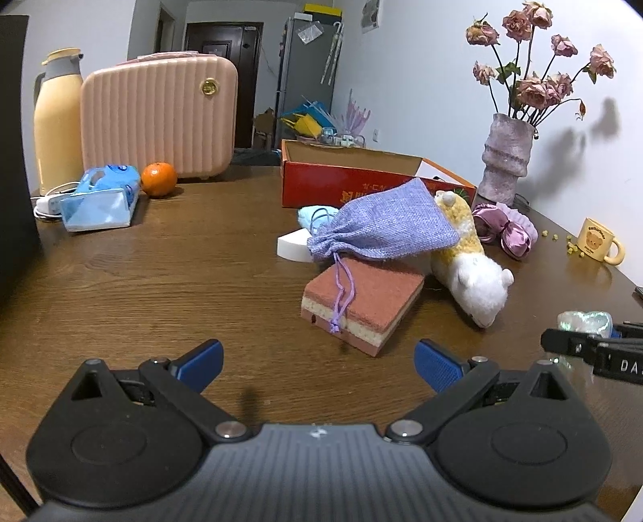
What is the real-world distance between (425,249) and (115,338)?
0.863 feet

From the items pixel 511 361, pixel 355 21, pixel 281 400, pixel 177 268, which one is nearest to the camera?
pixel 281 400

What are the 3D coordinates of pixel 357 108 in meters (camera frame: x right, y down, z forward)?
(0.301, -1.301, 2.191)

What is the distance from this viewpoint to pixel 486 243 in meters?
0.429

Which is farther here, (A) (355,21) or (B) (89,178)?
(A) (355,21)

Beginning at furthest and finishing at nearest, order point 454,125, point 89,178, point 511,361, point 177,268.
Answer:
point 454,125 → point 89,178 → point 177,268 → point 511,361

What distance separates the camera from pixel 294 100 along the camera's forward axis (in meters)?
2.709

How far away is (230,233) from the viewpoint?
35.3cm

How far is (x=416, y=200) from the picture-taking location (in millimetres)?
261

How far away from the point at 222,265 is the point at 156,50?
13.238ft

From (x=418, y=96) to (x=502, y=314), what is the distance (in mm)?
1523

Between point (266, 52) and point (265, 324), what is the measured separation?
4.887 meters

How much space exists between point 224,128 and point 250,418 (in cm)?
47.9

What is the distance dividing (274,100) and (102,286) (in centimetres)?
478.0

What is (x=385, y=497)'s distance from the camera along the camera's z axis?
1.55 inches

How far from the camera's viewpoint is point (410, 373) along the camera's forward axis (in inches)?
8.03

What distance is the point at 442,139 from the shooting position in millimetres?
1252

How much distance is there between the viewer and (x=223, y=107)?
44.9 cm

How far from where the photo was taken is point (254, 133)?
422.3 centimetres

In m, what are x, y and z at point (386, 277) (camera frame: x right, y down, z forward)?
(0.056, 0.008, 0.249)

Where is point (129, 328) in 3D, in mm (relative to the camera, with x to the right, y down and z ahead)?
(-151, 48, 201)

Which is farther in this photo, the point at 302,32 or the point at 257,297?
the point at 302,32
